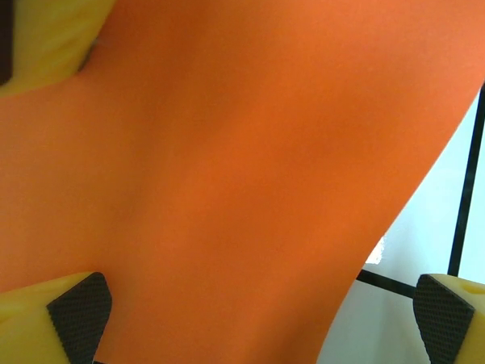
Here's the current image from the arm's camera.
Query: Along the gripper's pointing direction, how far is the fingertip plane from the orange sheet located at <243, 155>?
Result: About 1.2 inches, forward only.
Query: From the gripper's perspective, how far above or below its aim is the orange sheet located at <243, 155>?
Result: 1.2 inches up in the wrist view.
